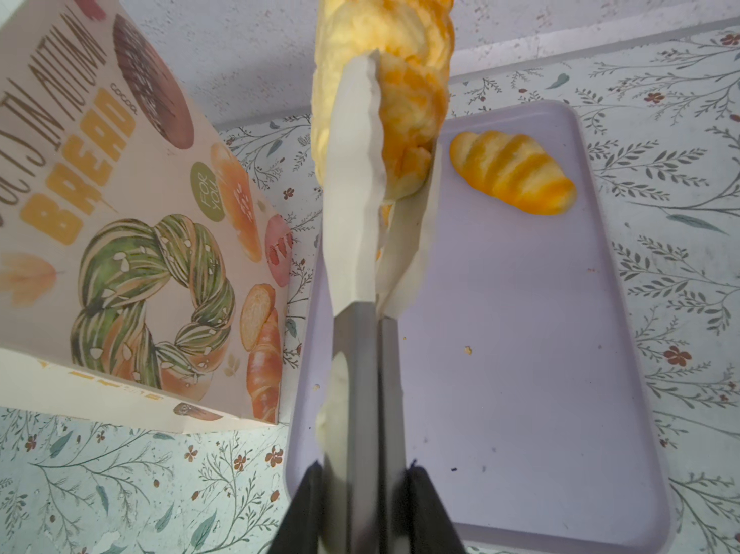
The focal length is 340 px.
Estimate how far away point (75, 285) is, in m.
0.156
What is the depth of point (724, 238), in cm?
26.6
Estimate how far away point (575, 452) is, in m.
0.237
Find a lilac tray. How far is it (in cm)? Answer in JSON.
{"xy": [530, 426], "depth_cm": 25.2}
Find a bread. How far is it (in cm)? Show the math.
Position in the image: (503, 164)
Edges: (453, 140), (575, 196)
Size in pixels = sqrt((575 - 453)^2 + (196 - 140)^2) = 134 px
Real size ≈ 12.6 cm
Depth = focal length * real size / size in pixels = 340 * 12.6 / 134 = 32.0 cm
